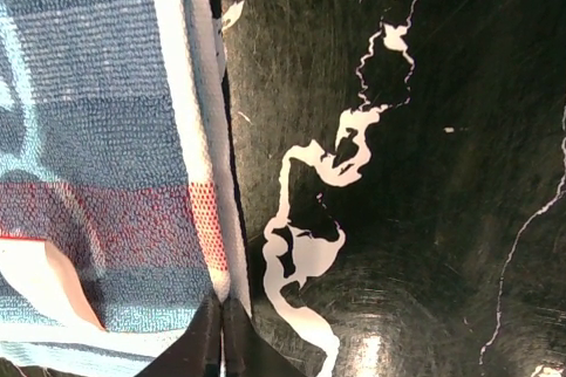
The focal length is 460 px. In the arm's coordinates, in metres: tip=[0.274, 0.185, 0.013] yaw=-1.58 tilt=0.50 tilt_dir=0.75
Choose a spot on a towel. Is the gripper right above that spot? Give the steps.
Towel: pixel (33, 100)
Spot straight below the gripper: (222, 307)
Error right in the image ≈ -0.055 m
Error up in the image ≈ 0.065 m
Image right, in the arm's axes = (cos(yaw), sin(yaw)) = (cos(-1.58), sin(-1.58)) = (-0.009, -1.000)
Image up, in the arm's axes = (-sin(yaw), cos(yaw)) = (1.000, -0.009)
Move = error right · image right + error up · image up = -0.055 · (-0.009, -1.000) + 0.065 · (1.000, -0.009) = (0.065, 0.054) m
Target = tip + move = (0.274, 0.185) + (0.065, 0.054) = (0.339, 0.239) m
Length of the move = √(0.065² + 0.054²) = 0.085 m
Lined up (within 0.02 m)? 0.085 ≥ 0.02, so no
